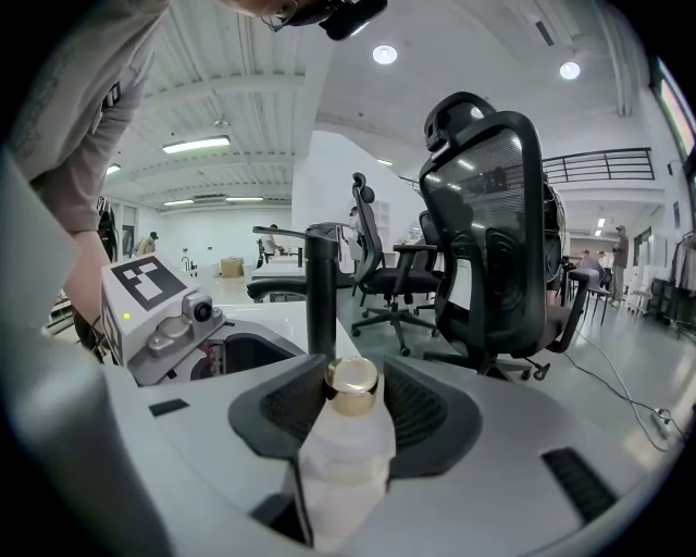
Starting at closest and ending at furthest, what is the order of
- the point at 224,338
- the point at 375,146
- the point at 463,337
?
the point at 224,338 < the point at 463,337 < the point at 375,146

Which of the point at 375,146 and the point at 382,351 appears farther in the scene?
the point at 375,146

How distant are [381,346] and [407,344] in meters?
0.181

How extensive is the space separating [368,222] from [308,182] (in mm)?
2484

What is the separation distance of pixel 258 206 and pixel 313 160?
3.005 meters

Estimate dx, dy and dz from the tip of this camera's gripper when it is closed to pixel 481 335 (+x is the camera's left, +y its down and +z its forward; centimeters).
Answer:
(-38.2, 11.6, 29.1)

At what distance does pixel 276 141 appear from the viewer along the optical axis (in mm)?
2318

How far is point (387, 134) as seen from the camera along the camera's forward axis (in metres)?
4.659

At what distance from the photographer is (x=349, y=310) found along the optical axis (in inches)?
67.95

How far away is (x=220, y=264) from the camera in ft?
15.240

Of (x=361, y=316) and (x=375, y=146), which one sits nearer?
(x=361, y=316)

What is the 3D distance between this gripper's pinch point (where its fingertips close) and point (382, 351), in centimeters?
98.7

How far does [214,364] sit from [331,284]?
0.146 metres

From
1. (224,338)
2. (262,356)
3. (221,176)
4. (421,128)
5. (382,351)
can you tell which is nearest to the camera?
(224,338)

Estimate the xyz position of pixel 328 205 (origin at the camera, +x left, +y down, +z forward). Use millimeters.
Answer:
(466, -1448, 3128)

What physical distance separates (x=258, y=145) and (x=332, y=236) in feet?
7.560

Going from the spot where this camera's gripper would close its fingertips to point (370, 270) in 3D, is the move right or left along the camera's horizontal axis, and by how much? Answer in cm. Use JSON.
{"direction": "right", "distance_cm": 11.8}

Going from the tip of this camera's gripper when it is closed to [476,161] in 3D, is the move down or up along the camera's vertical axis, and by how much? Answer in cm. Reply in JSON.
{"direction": "up", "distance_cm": 36.4}

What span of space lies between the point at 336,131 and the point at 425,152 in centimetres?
329.5

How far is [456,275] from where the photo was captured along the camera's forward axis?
1.662 ft

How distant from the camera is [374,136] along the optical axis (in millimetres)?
4750

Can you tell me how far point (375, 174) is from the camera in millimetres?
3558

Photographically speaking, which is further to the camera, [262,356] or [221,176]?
[221,176]

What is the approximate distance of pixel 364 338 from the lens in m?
1.133

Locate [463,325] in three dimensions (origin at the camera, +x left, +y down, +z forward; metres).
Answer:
(-0.366, 0.159, 0.474)

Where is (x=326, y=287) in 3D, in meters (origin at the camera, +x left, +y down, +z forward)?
(0.030, 0.012, 0.189)

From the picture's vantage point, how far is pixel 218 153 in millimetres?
2306
